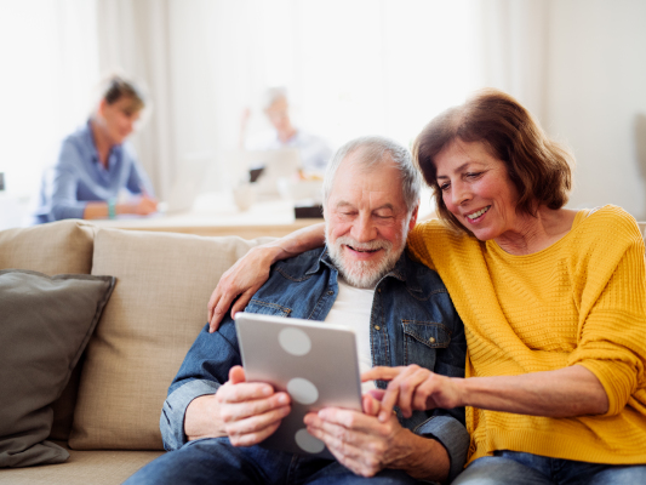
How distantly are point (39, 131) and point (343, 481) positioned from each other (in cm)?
436

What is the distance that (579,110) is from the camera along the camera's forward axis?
4295mm

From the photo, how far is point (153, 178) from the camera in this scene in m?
5.49

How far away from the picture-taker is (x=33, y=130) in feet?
14.7

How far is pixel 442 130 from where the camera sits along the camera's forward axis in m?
1.34

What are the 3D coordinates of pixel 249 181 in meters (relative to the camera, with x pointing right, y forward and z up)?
(-0.37, 2.87, 0.31)

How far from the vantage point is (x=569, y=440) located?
111 cm

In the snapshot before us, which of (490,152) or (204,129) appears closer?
(490,152)

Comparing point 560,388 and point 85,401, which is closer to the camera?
point 560,388

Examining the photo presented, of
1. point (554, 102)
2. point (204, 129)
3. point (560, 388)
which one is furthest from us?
point (204, 129)

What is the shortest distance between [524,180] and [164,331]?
98 cm

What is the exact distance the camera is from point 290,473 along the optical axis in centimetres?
116

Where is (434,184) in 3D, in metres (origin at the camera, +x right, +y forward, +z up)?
(0.29, 1.46, 0.15)

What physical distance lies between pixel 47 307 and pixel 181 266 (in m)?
0.34

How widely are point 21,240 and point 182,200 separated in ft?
3.89

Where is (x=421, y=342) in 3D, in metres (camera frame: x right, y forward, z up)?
(0.23, 1.33, -0.23)

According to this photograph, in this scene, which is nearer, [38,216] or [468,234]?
[468,234]

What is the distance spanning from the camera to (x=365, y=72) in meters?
4.97

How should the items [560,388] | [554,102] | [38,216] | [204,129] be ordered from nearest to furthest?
1. [560,388]
2. [38,216]
3. [554,102]
4. [204,129]

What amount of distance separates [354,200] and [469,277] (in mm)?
328

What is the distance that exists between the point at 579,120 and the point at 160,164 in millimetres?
3639

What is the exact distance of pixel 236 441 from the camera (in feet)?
3.44

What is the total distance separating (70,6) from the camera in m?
4.68
